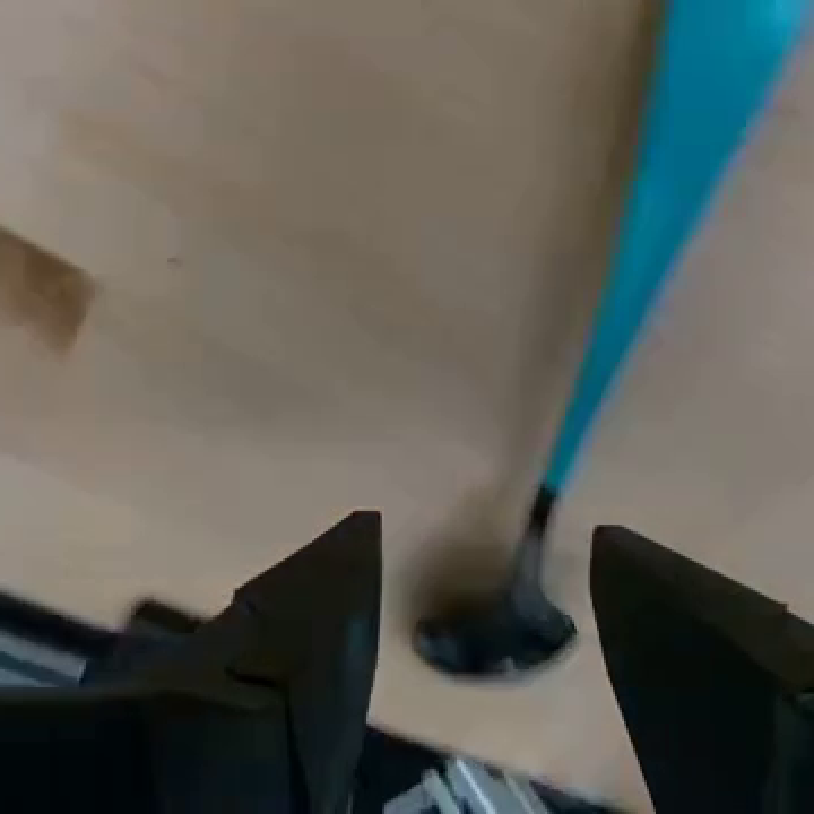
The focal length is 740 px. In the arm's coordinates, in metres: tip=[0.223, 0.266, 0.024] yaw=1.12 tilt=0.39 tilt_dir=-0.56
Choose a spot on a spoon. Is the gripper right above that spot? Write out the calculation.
Spoon: pixel (598, 369)
Going straight down, the gripper lands at: (493, 425)
Offset right in the image ≈ 0.016 m
Offset up in the image ≈ 0.013 m
Image right, in the arm's axes = (cos(yaw), sin(yaw)) = (cos(1.12), sin(1.12)) = (0.436, 0.900)
Image up, in the arm's axes = (-sin(yaw), cos(yaw)) = (-0.900, 0.436)
Move = offset right * image right + offset up * image up = 0.016 * (0.436, 0.900) + 0.013 * (-0.900, 0.436) = (-0.005, 0.020) m
Target = tip + move = (0.223, 0.266) + (-0.005, 0.020) = (0.218, 0.286) m
Length of the move = sqrt((-0.005)^2 + 0.020^2) = 0.021 m
Lined up (within 0.02 m)? 0.021 >= 0.02, so no
